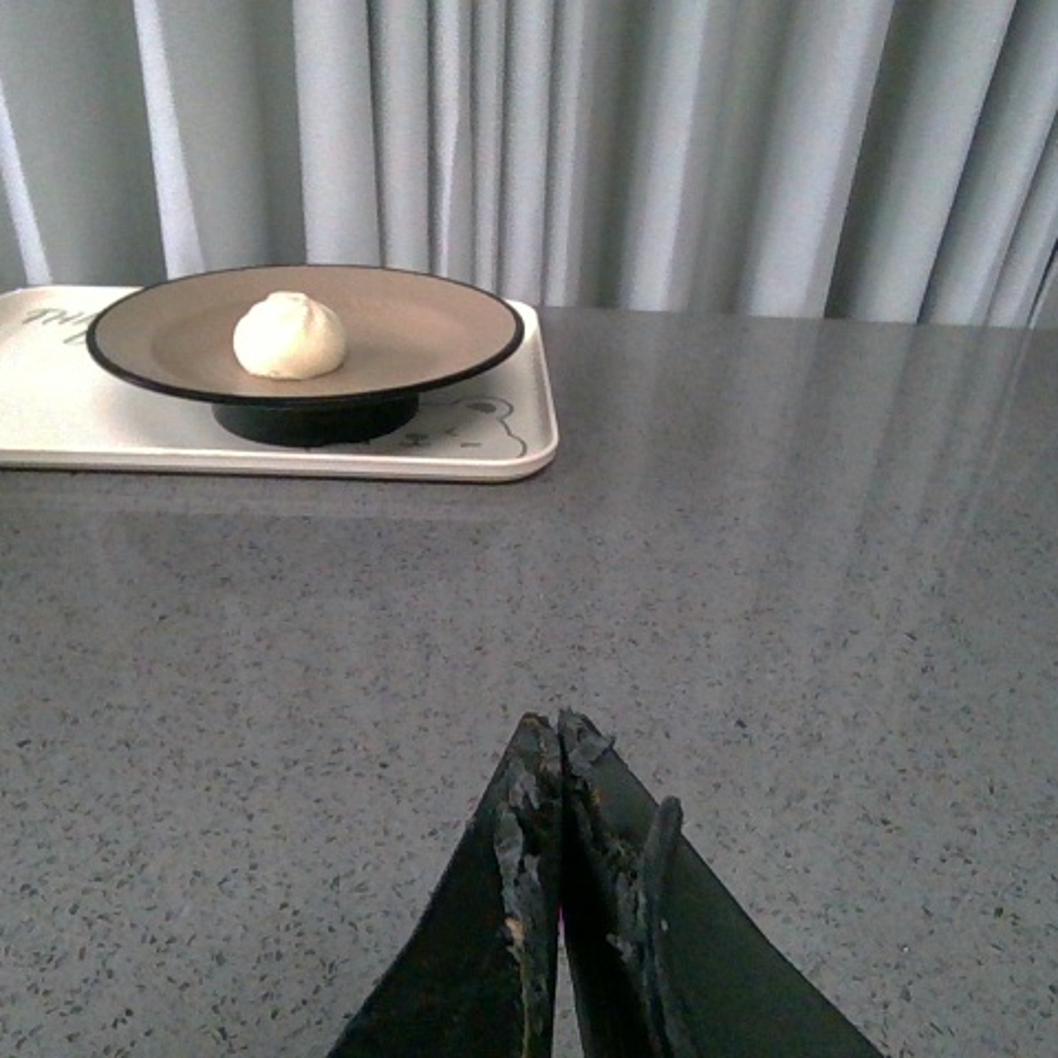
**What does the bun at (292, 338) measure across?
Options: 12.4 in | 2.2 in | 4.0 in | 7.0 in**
2.2 in

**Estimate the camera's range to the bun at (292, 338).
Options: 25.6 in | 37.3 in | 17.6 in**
17.6 in

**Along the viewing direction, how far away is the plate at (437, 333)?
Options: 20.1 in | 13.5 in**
20.1 in

